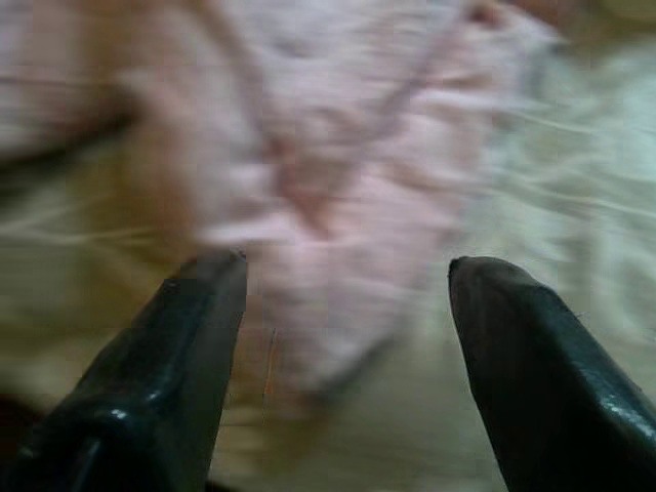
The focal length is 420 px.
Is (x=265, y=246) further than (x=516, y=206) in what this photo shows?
No

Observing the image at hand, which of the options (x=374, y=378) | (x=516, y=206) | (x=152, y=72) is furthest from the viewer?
(x=516, y=206)

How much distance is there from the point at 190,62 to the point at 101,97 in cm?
5.6

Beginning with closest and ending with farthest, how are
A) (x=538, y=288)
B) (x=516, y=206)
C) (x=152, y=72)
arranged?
(x=538, y=288) < (x=152, y=72) < (x=516, y=206)

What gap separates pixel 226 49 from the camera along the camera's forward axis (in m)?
0.128

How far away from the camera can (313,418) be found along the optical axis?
0.166m

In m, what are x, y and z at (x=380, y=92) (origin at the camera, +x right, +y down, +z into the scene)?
(0.022, -0.058, 0.159)

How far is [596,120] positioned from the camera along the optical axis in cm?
21.3

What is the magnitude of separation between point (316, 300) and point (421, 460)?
8.8 centimetres

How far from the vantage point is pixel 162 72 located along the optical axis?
0.418 ft

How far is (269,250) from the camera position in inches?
5.20

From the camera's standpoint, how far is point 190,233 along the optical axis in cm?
12.8

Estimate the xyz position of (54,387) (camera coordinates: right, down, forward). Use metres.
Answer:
(-0.120, 0.065, 0.181)

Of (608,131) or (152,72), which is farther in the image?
(608,131)

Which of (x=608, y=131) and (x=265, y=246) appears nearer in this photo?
(x=265, y=246)

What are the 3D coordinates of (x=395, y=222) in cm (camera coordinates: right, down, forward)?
(2.7, -0.7, 15.6)

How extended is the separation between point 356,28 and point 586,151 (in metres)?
0.135

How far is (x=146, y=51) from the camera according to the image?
13.2 centimetres

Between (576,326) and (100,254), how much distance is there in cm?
16.6

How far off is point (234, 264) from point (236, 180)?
0.042 meters

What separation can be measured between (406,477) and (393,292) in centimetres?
8.1

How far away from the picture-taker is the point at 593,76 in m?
0.225

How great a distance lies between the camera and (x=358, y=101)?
0.153m
